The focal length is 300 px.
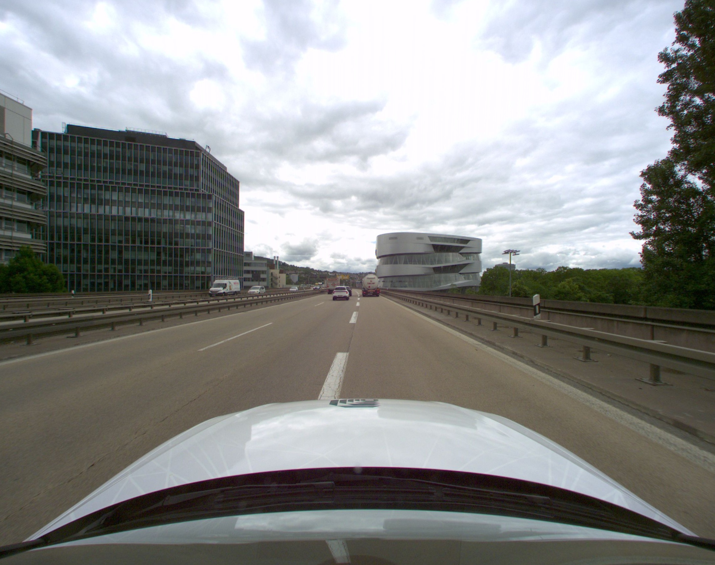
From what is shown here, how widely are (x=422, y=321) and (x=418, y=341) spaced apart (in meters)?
4.82

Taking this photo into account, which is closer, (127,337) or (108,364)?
(108,364)

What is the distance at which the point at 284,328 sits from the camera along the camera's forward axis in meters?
11.3

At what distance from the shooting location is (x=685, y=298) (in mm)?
12428

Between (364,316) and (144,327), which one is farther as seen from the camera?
(364,316)

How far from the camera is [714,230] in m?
12.2

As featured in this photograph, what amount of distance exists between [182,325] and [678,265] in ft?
69.6

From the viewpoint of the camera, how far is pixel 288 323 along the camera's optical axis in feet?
41.9

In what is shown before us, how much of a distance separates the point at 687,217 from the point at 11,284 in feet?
156

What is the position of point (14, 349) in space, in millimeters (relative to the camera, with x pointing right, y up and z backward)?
(-8617, -1661, -7270)

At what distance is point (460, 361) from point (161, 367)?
19.4ft

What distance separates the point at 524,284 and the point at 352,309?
5934cm

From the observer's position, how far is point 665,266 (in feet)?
44.5

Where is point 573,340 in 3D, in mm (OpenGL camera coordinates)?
(4013, -1077, -5679)

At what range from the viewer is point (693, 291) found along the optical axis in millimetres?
12415

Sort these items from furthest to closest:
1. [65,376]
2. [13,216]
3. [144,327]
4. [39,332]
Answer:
[13,216] → [144,327] → [39,332] → [65,376]

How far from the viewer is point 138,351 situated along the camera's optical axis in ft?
24.3

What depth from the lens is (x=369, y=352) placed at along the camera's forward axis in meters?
6.97

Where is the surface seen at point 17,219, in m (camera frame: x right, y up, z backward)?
(-46.59, 8.58, -39.81)

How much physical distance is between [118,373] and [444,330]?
8.88 m

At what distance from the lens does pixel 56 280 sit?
29495 mm

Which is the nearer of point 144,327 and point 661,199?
point 144,327

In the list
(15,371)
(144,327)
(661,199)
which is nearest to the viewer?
(15,371)
